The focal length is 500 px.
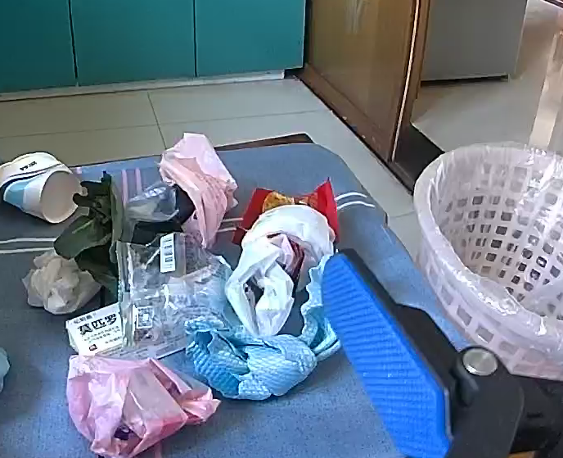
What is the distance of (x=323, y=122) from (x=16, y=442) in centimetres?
147.2

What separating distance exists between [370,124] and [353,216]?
1.083m

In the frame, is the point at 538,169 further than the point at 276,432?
Yes

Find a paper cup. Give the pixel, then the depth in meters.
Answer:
(33, 188), 0.412 meters

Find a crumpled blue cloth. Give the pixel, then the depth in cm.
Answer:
(249,362), 31.5 cm

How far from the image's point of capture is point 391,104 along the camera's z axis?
4.524ft

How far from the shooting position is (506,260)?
57.6cm

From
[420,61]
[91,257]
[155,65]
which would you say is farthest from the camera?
[155,65]

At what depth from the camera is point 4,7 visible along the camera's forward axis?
4.283 feet

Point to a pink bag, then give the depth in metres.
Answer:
[131, 403], 0.255 metres

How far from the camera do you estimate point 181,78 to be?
169.9 centimetres

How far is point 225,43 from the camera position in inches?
66.19

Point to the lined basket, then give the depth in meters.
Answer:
[536, 251], 0.560 meters

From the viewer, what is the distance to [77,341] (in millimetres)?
319

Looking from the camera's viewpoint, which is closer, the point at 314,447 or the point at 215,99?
the point at 314,447

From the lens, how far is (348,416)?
31.8 cm

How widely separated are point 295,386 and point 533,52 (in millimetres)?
2804

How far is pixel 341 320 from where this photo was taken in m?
0.117

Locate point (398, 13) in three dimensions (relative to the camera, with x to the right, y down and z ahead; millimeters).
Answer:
(343, -539, 1238)

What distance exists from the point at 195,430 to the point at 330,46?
156.6cm

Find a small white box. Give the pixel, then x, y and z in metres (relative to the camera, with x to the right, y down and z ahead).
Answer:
[98, 329], at (-0.121, 0.073, 0.327)

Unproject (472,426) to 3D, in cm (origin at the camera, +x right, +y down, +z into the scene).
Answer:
(3.2, 3.1, 7.1)
